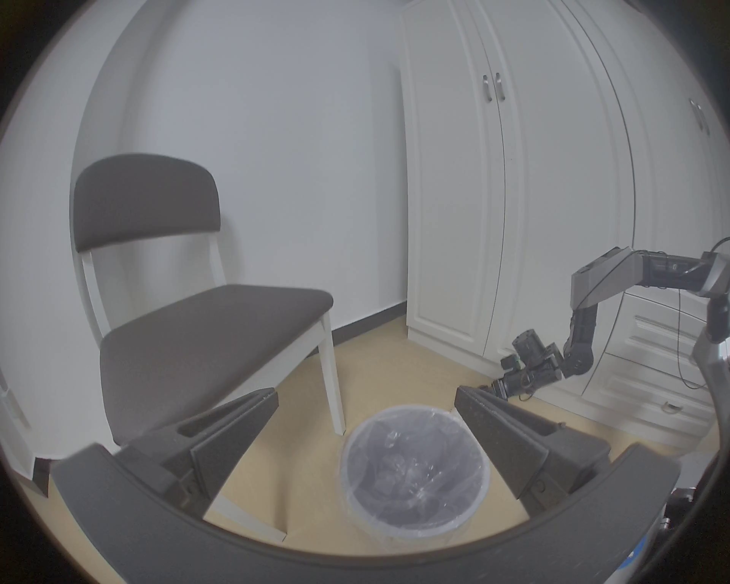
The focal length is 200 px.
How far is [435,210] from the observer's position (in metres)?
0.698

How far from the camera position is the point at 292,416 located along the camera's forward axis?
56.2 centimetres

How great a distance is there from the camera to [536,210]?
0.431m

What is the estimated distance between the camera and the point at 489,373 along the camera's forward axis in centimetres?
67.1

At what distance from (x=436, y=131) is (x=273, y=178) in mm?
636

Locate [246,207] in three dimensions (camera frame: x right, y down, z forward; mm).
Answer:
(-412, -299, 587)

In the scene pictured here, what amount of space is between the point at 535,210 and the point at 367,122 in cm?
84.8

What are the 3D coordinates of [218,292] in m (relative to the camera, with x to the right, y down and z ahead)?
(-0.354, -0.001, 0.409)

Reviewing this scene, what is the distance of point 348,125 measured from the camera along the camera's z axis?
731 mm

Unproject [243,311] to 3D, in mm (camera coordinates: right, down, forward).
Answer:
(-202, 31, 295)

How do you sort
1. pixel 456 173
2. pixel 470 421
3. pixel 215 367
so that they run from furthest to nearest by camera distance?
pixel 456 173, pixel 215 367, pixel 470 421

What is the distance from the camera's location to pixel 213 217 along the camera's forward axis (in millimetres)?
436

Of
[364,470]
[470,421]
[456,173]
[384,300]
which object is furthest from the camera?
[384,300]

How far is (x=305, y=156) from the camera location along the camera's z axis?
665mm

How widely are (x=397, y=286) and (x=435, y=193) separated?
606 millimetres

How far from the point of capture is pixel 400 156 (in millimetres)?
968

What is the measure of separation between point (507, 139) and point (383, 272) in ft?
2.691

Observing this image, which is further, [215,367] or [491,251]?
[491,251]

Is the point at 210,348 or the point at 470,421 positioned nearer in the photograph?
the point at 470,421

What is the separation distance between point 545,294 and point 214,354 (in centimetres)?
77.4

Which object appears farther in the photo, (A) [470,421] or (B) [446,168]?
(B) [446,168]

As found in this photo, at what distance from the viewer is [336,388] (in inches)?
17.95

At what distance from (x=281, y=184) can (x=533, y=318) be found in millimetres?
988
